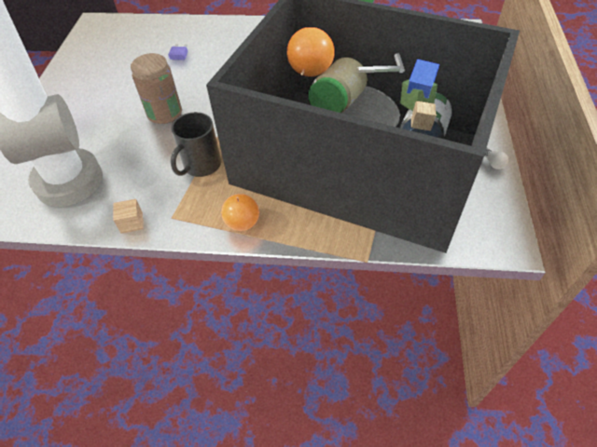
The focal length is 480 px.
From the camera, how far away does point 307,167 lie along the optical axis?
74.9cm

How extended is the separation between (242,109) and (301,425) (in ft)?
2.936

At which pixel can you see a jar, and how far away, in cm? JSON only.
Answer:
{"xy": [338, 86], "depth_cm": 76.9}

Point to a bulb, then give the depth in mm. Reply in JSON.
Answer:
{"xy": [496, 158], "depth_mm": 858}

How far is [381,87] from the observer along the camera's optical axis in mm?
930

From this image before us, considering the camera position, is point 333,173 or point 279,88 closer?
point 333,173

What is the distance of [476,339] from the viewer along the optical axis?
4.048 feet

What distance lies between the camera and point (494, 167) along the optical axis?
868mm

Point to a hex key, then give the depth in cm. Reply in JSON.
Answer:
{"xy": [384, 68], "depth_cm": 82.2}

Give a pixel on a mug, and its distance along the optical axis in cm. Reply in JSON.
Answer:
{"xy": [197, 150], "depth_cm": 83.6}

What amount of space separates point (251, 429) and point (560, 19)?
2370mm

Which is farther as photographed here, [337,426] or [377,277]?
[377,277]

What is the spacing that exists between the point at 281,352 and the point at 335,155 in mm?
833

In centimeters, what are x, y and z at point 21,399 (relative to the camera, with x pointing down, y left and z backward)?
(48.7, 76.6, -132.4)

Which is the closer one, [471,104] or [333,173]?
[333,173]

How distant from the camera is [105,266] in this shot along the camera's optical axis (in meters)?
1.576

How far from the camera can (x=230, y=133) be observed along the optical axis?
30.02 inches

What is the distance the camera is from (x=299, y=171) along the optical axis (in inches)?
30.11

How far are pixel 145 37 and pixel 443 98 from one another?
2.475 ft

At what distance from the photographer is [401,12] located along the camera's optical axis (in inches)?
31.50

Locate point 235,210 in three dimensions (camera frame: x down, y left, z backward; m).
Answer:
(-0.020, 0.101, -0.770)
